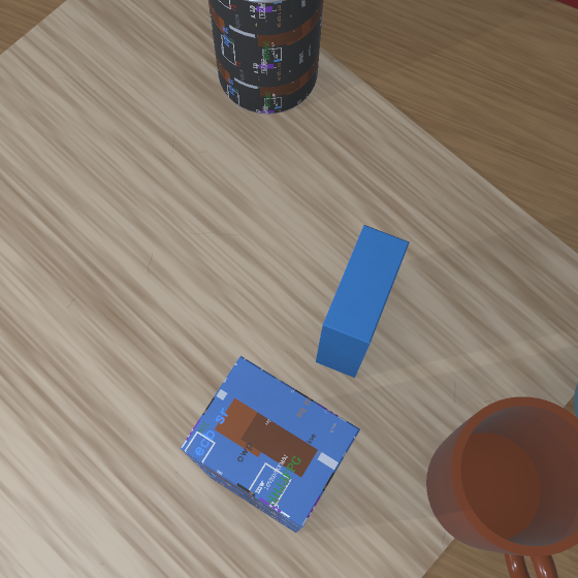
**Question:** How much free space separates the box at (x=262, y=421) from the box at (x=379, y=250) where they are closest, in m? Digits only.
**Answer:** 0.045

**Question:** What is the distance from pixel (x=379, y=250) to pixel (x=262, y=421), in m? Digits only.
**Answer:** 0.129

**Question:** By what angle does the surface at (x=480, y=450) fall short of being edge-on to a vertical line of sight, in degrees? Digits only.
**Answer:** 90

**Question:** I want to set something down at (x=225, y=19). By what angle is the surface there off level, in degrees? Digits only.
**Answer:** 90

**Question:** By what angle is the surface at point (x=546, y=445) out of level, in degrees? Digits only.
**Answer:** 88

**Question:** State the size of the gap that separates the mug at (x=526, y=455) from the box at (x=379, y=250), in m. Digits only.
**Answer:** 0.059

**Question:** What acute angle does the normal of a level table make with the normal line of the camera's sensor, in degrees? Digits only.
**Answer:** 18

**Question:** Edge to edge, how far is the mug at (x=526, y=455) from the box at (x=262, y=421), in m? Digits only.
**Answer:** 0.050

